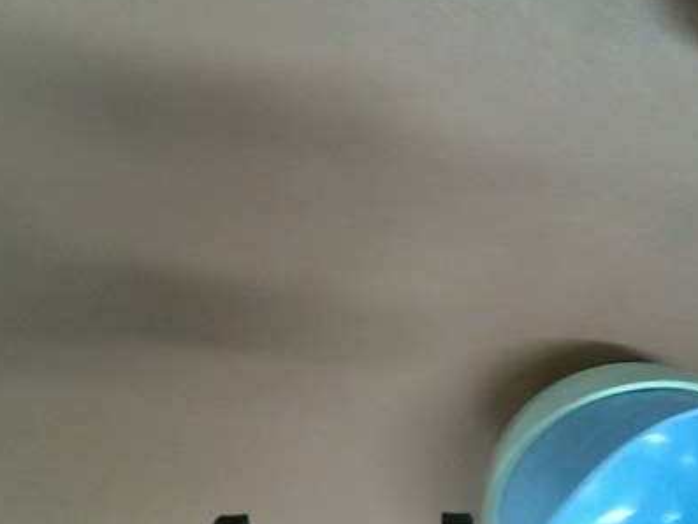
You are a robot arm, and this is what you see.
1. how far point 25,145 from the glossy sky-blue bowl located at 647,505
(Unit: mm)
333 millimetres
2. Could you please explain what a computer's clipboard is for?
A clipboard temporarily holds copied or cut data so that it can be pasted elsewhere.
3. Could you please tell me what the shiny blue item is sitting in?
The shiny blue item is sitting inside a pale green bowl.
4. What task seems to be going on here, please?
Possibly stacking or nesting bowls.
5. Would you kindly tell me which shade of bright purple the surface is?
The surface isn't bright purple; it is a plain greyish brown.
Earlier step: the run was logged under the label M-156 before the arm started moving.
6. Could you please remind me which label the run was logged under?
The run was logged under the label M-156.
